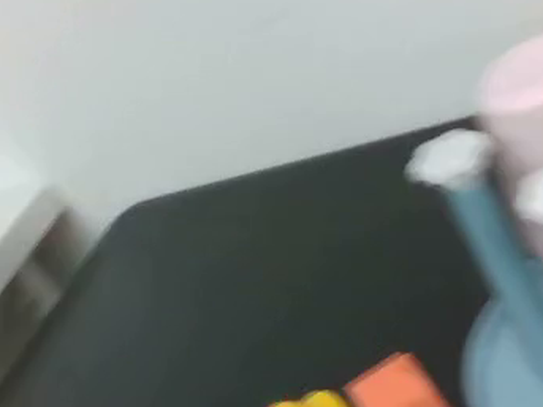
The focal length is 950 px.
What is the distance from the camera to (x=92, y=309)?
732 millimetres

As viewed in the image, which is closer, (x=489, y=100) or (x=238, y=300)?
(x=489, y=100)

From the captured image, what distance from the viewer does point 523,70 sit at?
1.275ft

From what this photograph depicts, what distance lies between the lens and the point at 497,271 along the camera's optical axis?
0.40m

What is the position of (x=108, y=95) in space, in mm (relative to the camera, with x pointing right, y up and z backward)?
(-144, 96, -841)

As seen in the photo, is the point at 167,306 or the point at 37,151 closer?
the point at 167,306

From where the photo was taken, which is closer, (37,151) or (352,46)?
(352,46)

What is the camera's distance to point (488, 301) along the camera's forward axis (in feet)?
1.68

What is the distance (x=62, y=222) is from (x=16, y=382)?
12.39 inches

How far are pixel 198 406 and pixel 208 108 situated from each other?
12.18 inches

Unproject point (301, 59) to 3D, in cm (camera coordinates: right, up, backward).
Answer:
(2.2, 10.9, -73.3)

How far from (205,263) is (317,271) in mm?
113

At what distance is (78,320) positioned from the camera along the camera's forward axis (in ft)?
2.40

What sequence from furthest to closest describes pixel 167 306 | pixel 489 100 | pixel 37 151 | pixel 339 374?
pixel 37 151, pixel 167 306, pixel 339 374, pixel 489 100

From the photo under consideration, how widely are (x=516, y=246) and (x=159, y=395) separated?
28.7cm

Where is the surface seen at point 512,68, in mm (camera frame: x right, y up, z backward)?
(94, 53, -394)

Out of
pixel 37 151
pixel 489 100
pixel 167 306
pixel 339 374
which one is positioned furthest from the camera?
pixel 37 151

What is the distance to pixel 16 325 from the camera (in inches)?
40.29

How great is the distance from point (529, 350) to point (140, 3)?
451mm

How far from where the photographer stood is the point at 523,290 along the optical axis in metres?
0.40

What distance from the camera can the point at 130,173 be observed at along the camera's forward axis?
2.952 ft

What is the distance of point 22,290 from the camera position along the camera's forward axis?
101.7 cm

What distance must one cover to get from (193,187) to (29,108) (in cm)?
17.9
